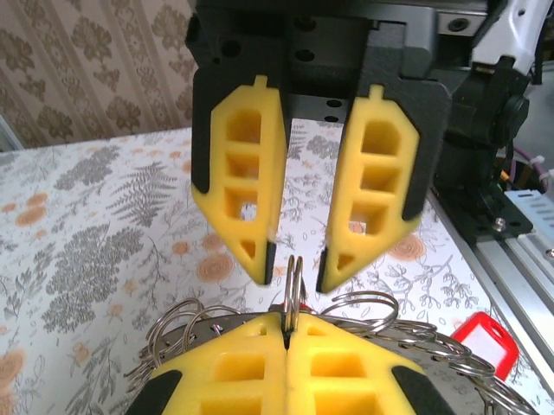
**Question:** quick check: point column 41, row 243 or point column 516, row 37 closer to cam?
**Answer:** point column 516, row 37

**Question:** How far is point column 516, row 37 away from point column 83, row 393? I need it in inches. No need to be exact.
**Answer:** around 19 inches

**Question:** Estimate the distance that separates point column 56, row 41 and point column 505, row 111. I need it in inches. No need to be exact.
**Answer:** around 27 inches

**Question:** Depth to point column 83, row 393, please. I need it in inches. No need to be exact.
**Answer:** around 11 inches

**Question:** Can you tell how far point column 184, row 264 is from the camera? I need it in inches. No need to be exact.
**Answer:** around 15 inches

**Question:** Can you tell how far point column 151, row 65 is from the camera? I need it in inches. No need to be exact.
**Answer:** around 24 inches

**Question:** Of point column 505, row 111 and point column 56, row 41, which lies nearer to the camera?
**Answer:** point column 505, row 111

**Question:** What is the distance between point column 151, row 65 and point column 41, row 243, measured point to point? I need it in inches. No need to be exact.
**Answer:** around 14 inches

